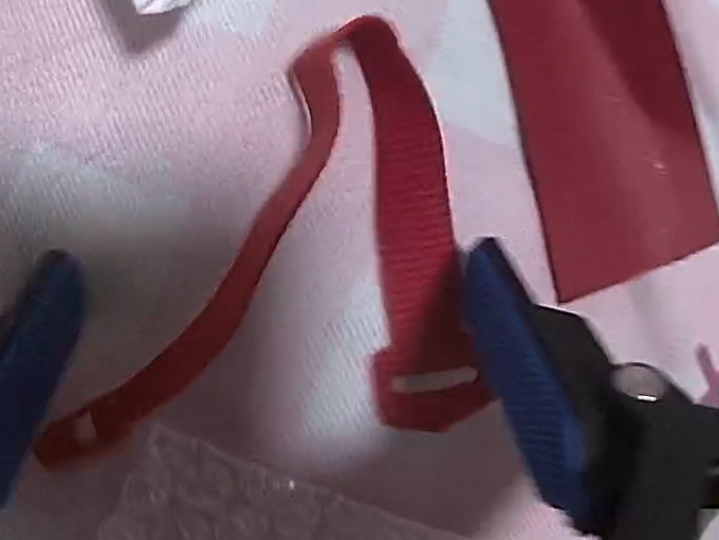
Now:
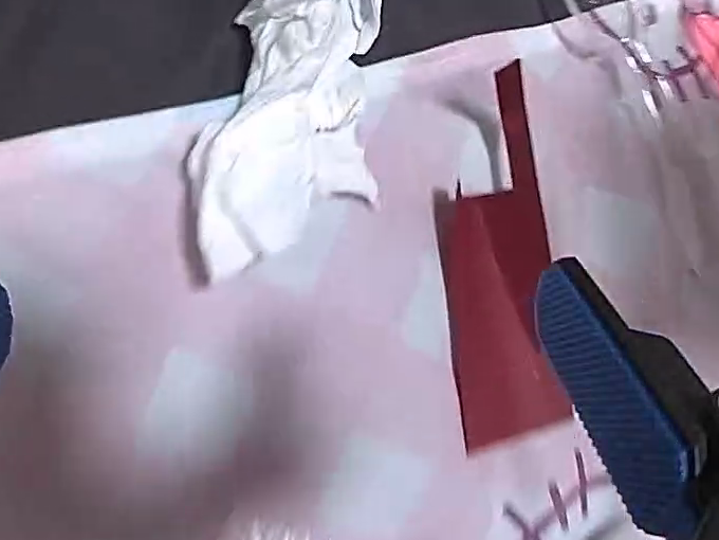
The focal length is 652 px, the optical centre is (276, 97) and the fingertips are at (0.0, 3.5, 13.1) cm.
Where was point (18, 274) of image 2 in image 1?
out of view
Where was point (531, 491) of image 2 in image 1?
[670, 359]
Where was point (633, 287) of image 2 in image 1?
out of view
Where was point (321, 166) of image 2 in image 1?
out of view
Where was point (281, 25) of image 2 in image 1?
out of view
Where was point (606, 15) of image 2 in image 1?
out of view
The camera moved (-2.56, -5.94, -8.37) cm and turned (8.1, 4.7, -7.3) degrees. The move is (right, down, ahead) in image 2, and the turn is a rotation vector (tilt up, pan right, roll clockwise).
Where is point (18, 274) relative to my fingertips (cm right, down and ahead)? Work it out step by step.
Same point in image 1: out of view, so can't triangulate
Estimated depth ≈ 17.8 cm
Right of the camera ≈ -7.7 cm
Down from the camera ≈ 5.3 cm
Offset = (right, down, depth) − fingertips = (-7.7, 5.3, 17.8) − (0.0, 3.5, 13.1) = (-7.7, 1.8, 4.7) cm
Would closing now pinch that exact spot? no
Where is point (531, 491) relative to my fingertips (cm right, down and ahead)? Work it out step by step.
Same point in image 1: (670, 359)
Lens distortion: too large to triangulate
Estimated depth ≈ 20.4 cm
Right of the camera ≈ 9.8 cm
Down from the camera ≈ 15.2 cm
Offset = (right, down, depth) − fingertips = (9.8, 15.2, 20.4) − (0.0, 3.5, 13.1) = (9.8, 11.7, 7.3) cm
Would closing now pinch that exact spot? no
